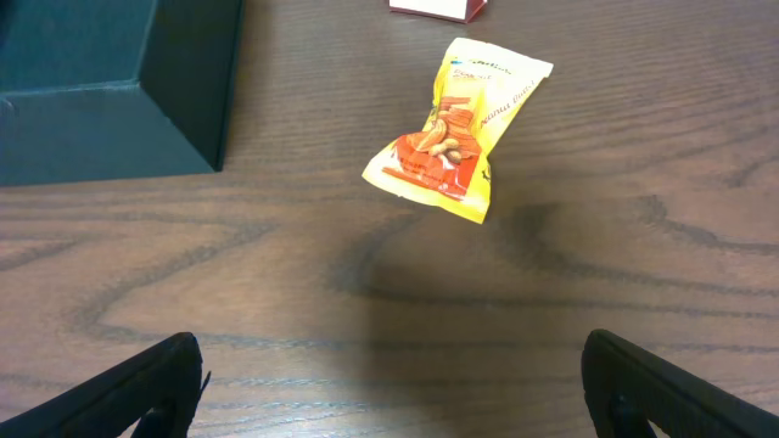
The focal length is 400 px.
In gripper coordinates, the vertical delta from the gripper's pointing axis to the yellow snack packet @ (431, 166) is 1.3cm up.
The side offset from the fingertips to the yellow snack packet works out to 2.2cm right.
Depth-wise, along the approach, the yellow snack packet lies in front of the fingers by 11.8cm.
